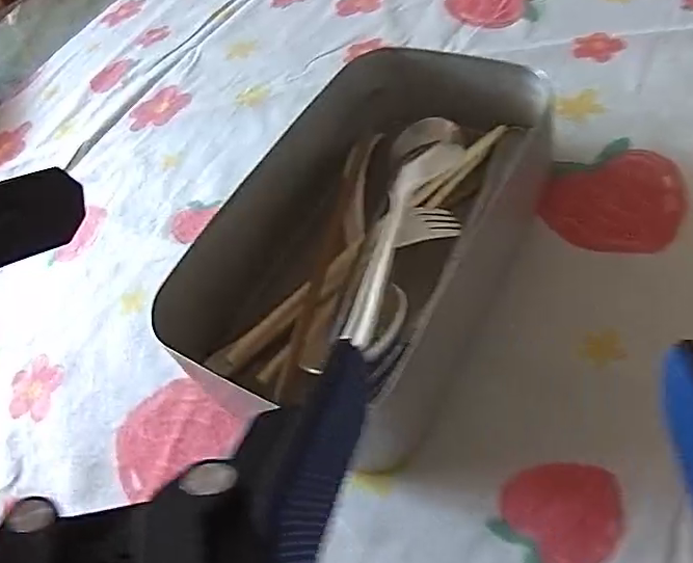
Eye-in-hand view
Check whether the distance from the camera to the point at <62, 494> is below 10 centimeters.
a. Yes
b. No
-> b
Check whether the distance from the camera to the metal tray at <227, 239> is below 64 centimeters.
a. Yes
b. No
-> a
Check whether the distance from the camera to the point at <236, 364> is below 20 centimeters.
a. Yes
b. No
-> b
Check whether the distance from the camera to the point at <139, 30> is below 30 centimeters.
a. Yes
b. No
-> b
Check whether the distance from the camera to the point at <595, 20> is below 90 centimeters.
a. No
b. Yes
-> b
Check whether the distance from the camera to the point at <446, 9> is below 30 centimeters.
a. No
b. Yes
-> a
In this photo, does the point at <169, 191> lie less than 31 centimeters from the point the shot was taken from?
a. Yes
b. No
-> b
